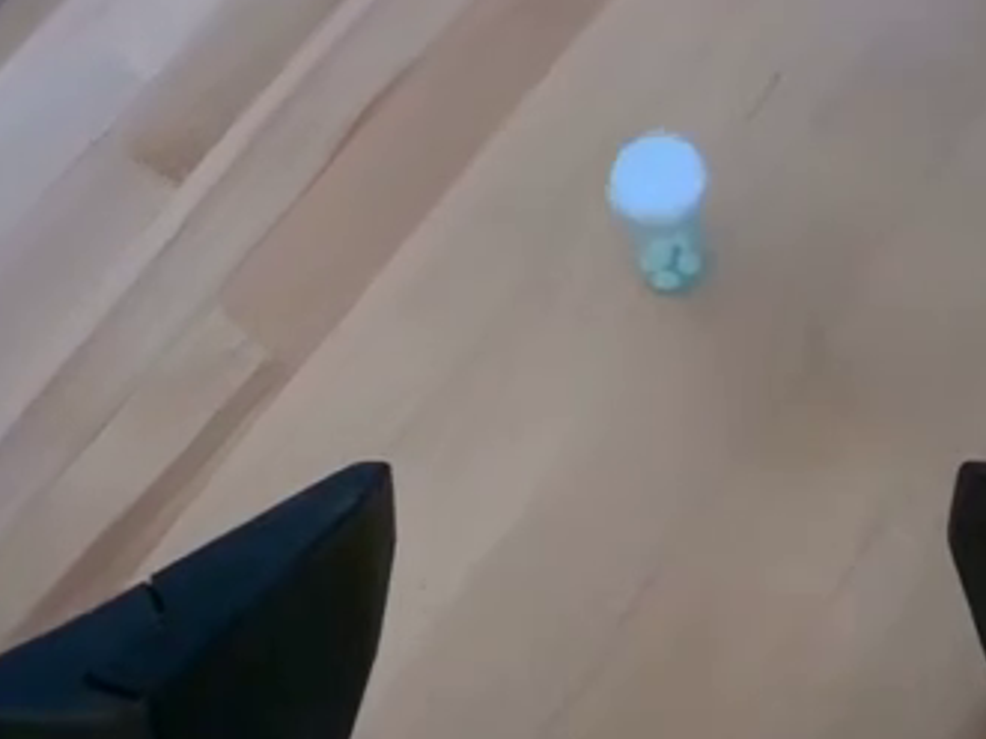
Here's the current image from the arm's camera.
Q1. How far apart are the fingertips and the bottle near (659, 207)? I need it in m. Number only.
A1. 0.171

